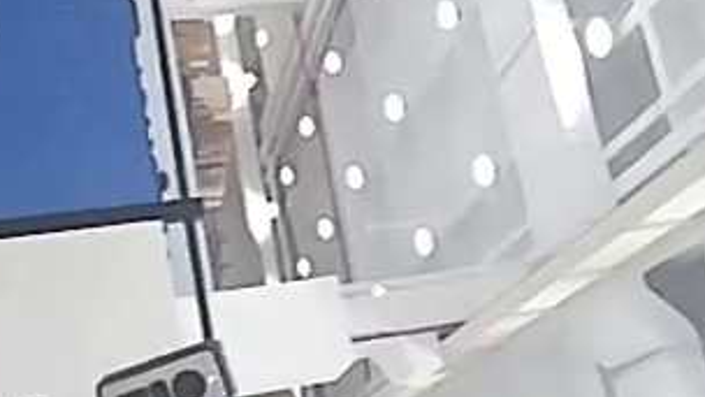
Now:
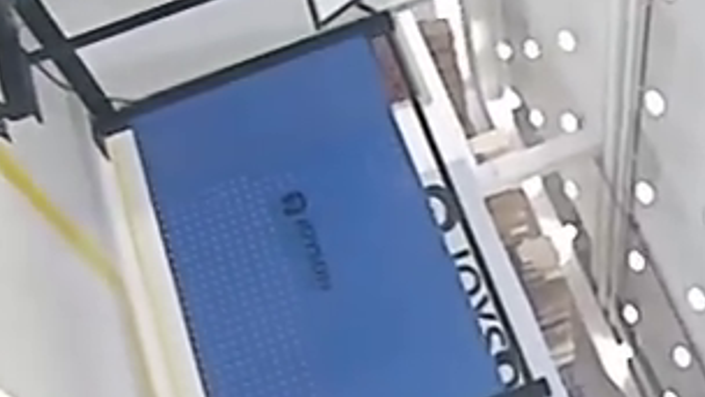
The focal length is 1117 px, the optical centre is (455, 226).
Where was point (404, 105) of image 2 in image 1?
out of view
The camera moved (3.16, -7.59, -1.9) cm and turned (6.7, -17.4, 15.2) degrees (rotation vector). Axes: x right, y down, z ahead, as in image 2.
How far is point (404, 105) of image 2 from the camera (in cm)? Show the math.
Match in image 1: out of view, so can't triangulate
Estimated depth ≈ 395.6 cm
